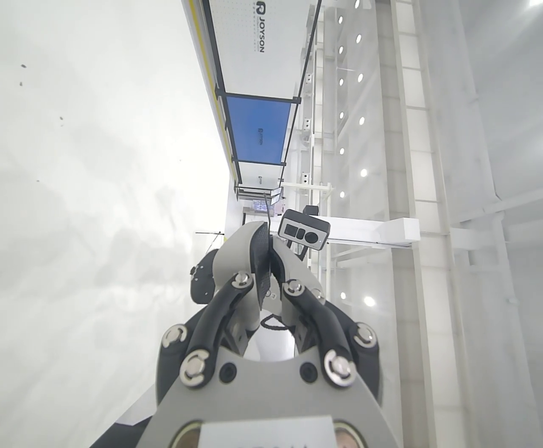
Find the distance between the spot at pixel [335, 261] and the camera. 20.0 ft
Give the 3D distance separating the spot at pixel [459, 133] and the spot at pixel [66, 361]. 21.9 ft
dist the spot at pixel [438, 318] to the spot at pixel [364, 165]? 14.3 ft
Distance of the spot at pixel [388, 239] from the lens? 16.4 ft
